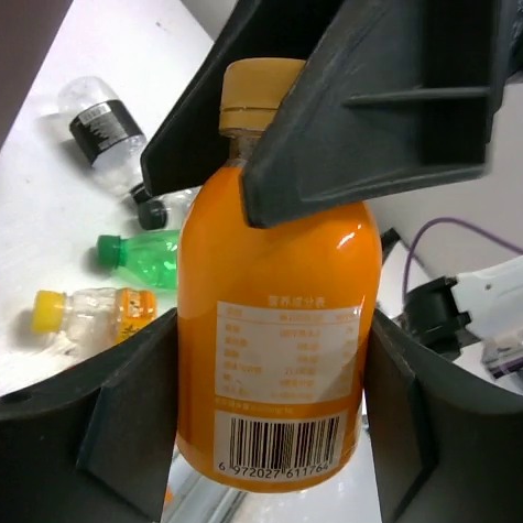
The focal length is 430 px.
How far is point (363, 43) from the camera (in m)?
0.107
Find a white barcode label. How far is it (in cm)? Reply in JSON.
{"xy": [279, 444], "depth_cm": 11.1}
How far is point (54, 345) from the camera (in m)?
0.339
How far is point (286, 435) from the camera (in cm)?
11.1
